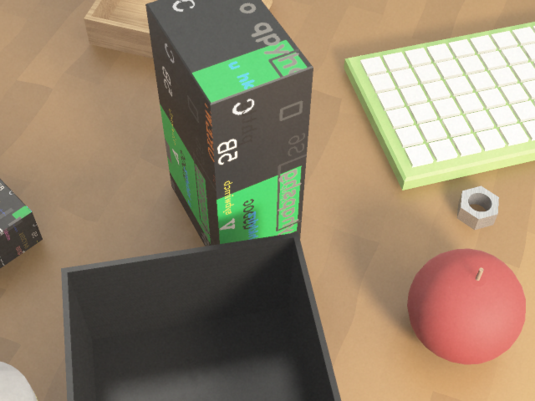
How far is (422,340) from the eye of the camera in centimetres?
48.6

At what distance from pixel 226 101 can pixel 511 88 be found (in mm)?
303

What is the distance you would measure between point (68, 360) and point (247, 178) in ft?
0.47

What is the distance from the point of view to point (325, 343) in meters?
0.42

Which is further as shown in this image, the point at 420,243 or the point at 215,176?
the point at 420,243

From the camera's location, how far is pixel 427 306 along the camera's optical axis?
47.2 cm

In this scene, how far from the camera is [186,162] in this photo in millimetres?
507

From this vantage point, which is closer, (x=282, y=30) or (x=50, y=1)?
(x=282, y=30)

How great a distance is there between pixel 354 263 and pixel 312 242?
0.03 meters

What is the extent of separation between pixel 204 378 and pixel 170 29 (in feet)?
0.69

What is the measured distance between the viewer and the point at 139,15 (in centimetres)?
69.1

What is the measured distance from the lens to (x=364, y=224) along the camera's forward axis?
1.864 ft

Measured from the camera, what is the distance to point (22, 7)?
2.298 feet

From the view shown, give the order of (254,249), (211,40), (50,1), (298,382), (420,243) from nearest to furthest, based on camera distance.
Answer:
1. (211,40)
2. (254,249)
3. (298,382)
4. (420,243)
5. (50,1)

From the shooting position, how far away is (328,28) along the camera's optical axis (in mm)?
688

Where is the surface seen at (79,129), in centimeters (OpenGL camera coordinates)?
(-14.4, 5.4, -61.8)

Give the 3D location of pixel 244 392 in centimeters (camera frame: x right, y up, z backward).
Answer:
(-1.4, -11.7, -49.0)

